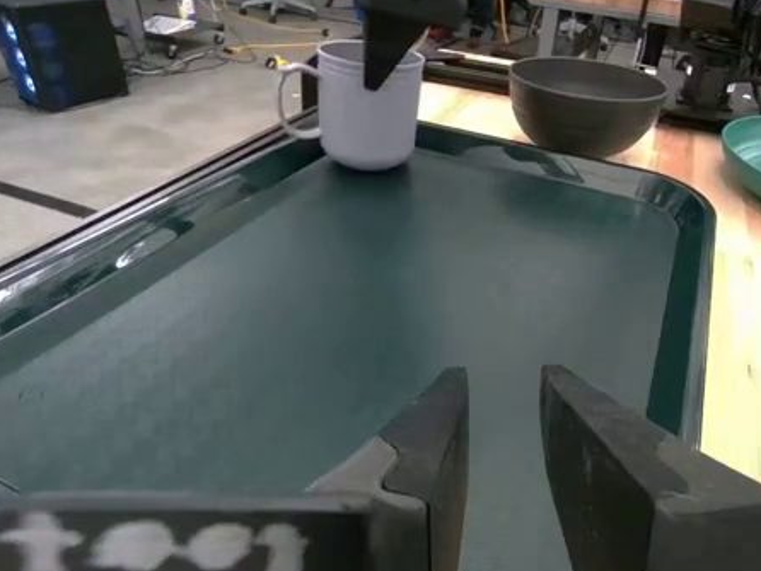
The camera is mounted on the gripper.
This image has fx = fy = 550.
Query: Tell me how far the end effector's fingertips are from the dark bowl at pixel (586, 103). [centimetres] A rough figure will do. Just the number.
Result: 43
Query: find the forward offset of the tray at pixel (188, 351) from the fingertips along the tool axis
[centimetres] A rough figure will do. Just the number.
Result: 16
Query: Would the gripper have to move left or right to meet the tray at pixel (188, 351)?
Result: left
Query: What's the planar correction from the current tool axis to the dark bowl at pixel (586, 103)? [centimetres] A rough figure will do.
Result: right: 10; up: 5
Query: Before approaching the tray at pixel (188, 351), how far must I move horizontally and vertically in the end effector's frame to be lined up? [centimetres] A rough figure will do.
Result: left: 15; down: 7
